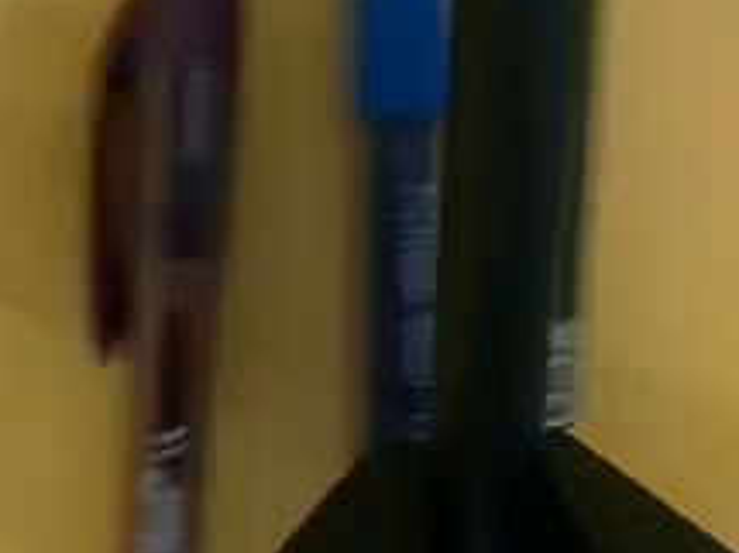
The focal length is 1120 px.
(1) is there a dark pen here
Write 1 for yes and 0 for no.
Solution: 1
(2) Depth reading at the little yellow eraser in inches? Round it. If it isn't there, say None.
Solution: None
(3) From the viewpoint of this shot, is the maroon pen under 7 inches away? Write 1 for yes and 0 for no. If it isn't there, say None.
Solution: 1
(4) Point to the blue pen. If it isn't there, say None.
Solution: x=400, y=63
